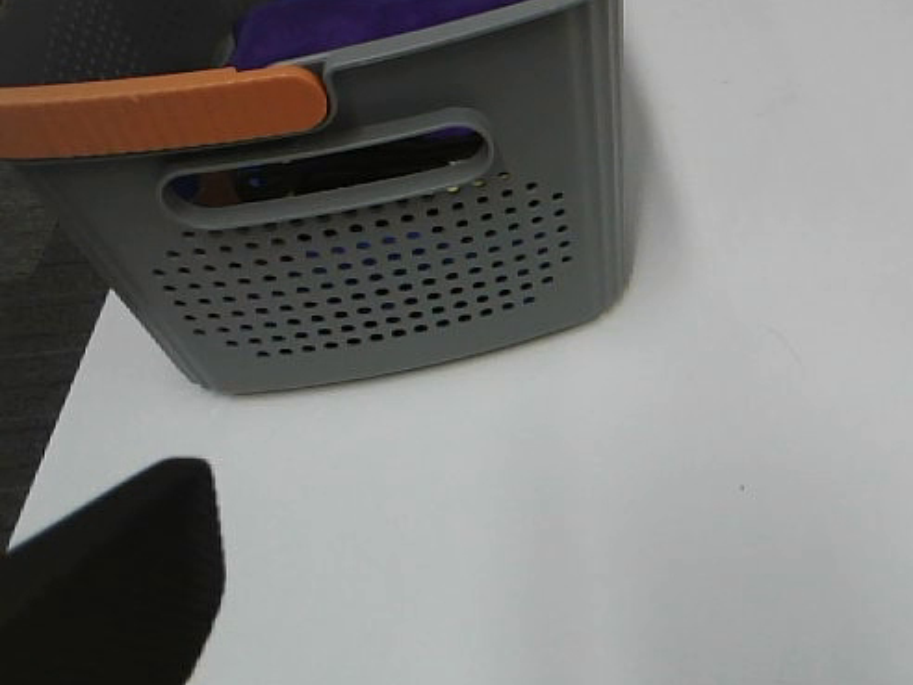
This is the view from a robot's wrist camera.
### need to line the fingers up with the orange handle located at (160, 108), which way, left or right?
left

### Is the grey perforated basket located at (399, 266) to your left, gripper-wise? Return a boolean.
true

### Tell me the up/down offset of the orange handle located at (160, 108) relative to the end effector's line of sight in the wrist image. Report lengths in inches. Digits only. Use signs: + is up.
+0.7

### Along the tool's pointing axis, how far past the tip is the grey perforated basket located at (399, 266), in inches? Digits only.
10.3

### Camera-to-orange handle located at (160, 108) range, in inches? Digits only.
11.6

